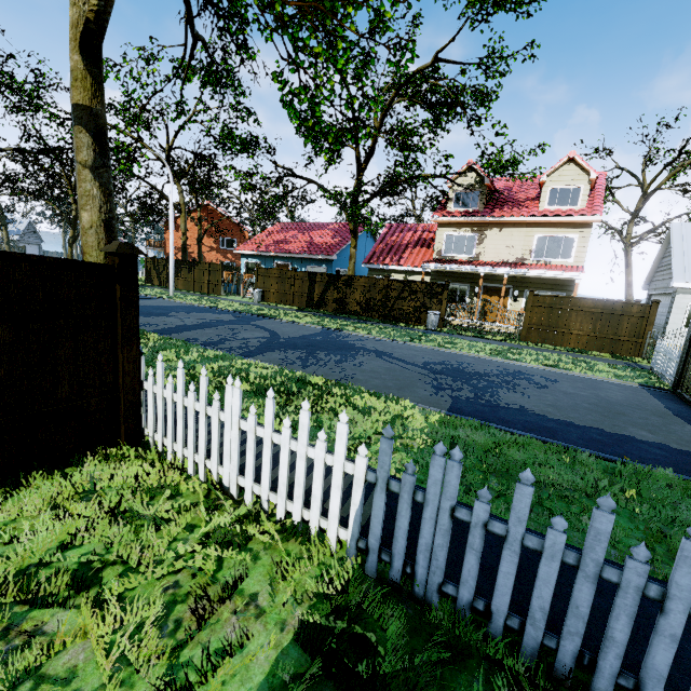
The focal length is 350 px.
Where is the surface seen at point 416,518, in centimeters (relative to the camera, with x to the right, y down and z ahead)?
(69, 169, 337)

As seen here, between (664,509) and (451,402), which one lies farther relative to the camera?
(451,402)

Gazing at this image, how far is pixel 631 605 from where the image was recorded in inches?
71.6

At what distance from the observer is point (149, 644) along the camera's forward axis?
1.93m

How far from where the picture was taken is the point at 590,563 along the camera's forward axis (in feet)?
6.21

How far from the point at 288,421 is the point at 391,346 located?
1053cm

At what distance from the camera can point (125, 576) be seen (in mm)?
2408

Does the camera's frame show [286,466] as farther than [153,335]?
No

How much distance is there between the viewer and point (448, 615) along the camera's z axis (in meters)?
2.32

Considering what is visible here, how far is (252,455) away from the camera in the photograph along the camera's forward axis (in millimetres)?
3191

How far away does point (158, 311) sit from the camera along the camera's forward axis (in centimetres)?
1638

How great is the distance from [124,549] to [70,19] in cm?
1248

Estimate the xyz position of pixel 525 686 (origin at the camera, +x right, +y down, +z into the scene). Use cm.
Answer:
(99, 187, 190)

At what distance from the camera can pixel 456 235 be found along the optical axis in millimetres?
21109

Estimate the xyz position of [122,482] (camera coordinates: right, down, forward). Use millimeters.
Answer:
(-2116, 1296, 3279)

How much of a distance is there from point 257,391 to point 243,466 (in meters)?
2.65

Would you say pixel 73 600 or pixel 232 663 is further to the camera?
pixel 73 600

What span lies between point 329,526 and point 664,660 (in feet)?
6.74

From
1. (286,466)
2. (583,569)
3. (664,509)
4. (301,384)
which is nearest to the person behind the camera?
(583,569)

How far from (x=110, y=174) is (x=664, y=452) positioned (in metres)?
14.0

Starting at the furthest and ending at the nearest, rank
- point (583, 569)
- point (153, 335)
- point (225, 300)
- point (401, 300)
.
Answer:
point (225, 300), point (401, 300), point (153, 335), point (583, 569)

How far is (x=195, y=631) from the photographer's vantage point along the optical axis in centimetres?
202

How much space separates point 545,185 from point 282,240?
20.1 metres
